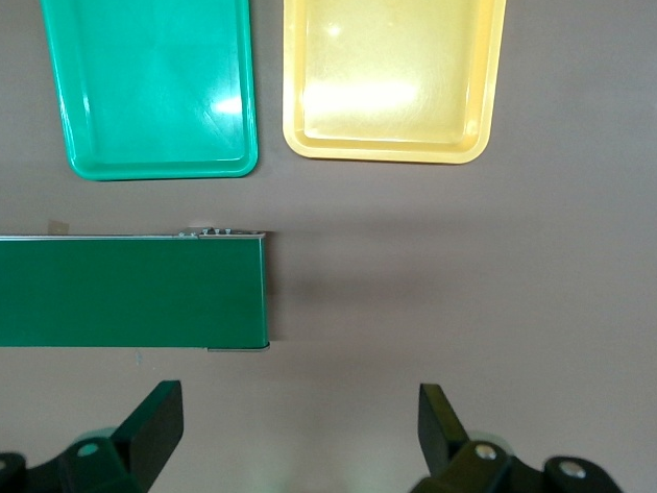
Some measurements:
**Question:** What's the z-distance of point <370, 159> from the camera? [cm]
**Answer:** 54 centimeters

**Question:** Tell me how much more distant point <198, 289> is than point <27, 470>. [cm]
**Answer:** 42 centimeters

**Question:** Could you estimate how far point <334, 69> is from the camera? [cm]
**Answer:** 52 centimeters

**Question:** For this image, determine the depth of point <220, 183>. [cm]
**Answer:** 56 centimeters

